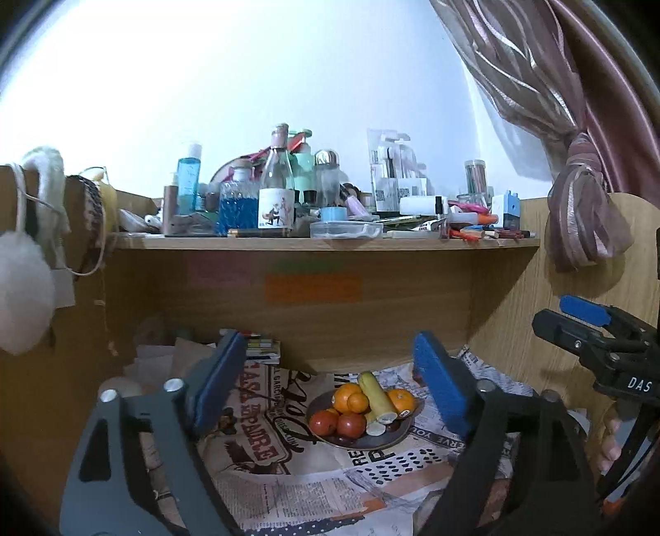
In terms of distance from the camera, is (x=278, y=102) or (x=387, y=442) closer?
(x=387, y=442)

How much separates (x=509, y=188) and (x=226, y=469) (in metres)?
0.812

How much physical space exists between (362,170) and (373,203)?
114mm

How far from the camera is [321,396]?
479 mm

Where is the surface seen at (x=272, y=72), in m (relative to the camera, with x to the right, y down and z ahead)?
(-0.140, -0.469, 0.470)

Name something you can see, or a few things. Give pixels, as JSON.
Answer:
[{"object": "newspaper-covered desk", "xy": [289, 487]}]

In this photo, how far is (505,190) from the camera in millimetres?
511

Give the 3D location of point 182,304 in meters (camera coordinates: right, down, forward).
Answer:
(-0.330, 0.085, 0.494)

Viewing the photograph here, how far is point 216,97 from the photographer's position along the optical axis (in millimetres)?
457

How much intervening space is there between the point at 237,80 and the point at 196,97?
10.7 cm

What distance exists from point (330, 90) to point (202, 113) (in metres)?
0.308

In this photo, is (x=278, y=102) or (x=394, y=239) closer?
(x=394, y=239)

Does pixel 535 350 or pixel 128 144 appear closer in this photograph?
pixel 535 350

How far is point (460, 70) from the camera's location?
54.0cm

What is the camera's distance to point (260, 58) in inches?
18.05

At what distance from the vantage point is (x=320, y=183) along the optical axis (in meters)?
0.417

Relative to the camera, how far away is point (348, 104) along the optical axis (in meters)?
0.512

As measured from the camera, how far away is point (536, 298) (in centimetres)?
38.8
